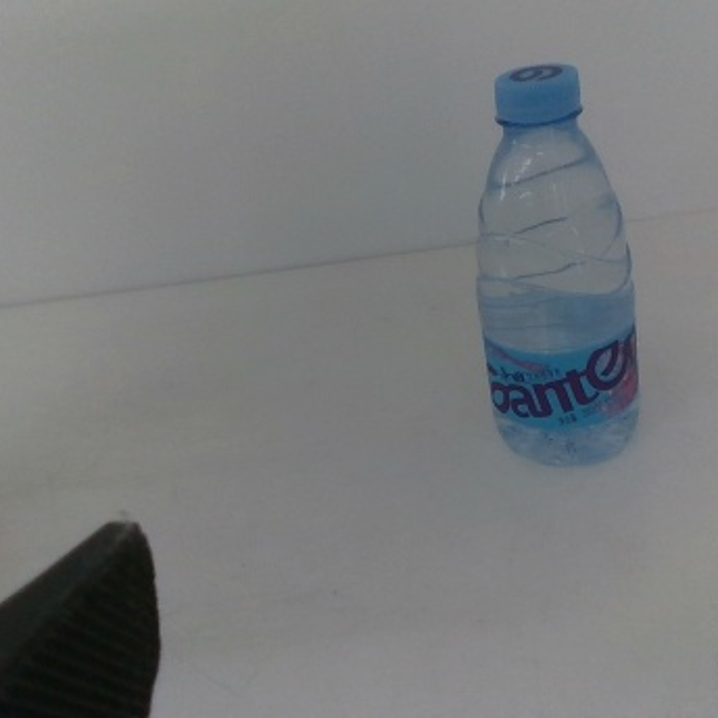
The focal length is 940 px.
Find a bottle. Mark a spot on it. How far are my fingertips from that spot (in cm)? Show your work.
Where the fingertips would meet: pixel (436, 601), depth: about 11.9 cm
Bottle: pixel (552, 247), depth: about 36.6 cm
Ahead = object depth - fingertip depth = 36.6 - 11.9 = 24.7 cm
Right of the fingertips: about 6.0 cm
Down from the fingertips: about -7.1 cm
Distance = sqrt(ahead^2 + right^2 + down^2) = sqrt(24.7^2 + 6.0^2 + (-7.1)^2) = 26.4 cm
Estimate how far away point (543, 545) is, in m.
0.371
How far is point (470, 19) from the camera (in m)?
0.562
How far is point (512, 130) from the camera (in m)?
0.357
